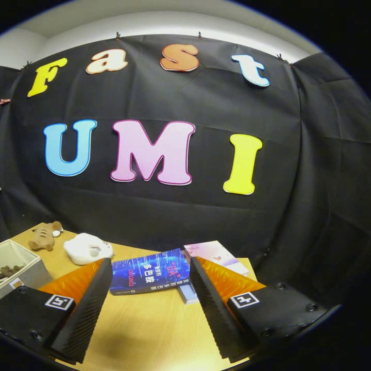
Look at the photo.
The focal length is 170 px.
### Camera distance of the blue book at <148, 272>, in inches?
Maybe 18.2 in.

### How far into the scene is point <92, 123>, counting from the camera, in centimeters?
It's roughly 65.2 cm from the lens.

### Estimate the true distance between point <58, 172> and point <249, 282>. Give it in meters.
It comes to 0.926 m.

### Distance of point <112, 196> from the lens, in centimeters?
73.0 cm from the camera.

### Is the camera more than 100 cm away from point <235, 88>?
no

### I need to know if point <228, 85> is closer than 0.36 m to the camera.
no

